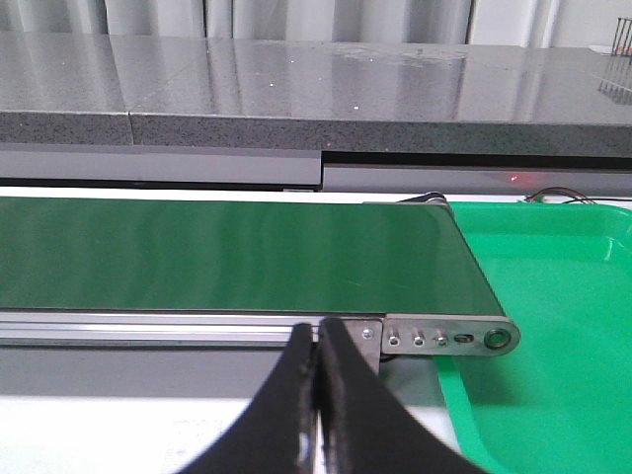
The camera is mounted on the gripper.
[request] Can you see whether the surface at [139, 242] or the surface at [442, 202] is farther from the camera?
[reply] The surface at [442, 202]
[request] For the surface at [369, 335] and the surface at [133, 367], whose distance to the camera is larger?
[reply] The surface at [133, 367]
[request] Is the surface at [605, 349] nearer to the point the photo was taken from than the surface at [105, 321]?
[reply] No
